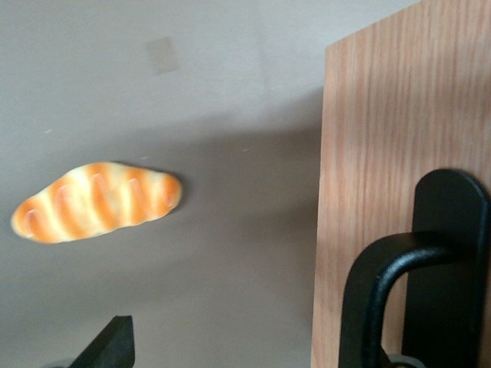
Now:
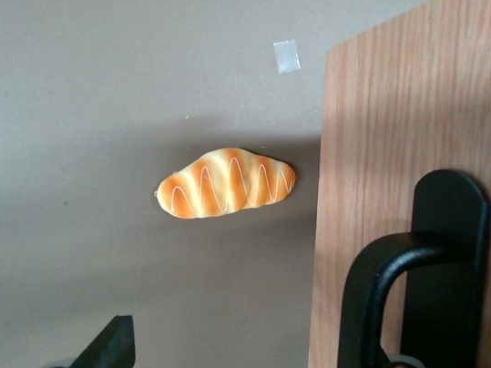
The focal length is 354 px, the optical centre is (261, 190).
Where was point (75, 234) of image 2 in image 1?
out of view
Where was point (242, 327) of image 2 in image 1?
[141, 353]
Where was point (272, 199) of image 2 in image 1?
[152, 216]
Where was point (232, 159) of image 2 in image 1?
[94, 176]
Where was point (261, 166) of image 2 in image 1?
[132, 180]
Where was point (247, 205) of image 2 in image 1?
[121, 224]
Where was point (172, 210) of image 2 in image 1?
[31, 236]
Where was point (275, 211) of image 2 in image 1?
[166, 227]
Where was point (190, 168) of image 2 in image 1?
[48, 189]
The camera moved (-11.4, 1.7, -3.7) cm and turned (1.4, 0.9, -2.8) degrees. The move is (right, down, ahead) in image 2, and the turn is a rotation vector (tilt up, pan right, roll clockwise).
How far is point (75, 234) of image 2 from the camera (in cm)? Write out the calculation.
Same point in image 1: out of view, so can't triangulate
Depth by eye ≈ 32.4 cm
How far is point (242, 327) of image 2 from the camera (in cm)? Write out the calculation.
Same point in image 1: (141, 353)
Lens distortion: small
With the camera's turn undone = (141, 353) rotated by (-1.4, -0.9, 2.8) degrees = (125, 358)
Parallax in x = 125 - 242 = -117 px
Pixels from centre = 125 - 261 = -136 px
Depth = (focal length · move right - pixels from centre · move ahead) / parallax = (354 · (-11.4) - (-136) · (-3.7)) / (-117) = (-4035.6 - 503.2) / (-117) = -4538.8 / (-117) = 38.8 cm
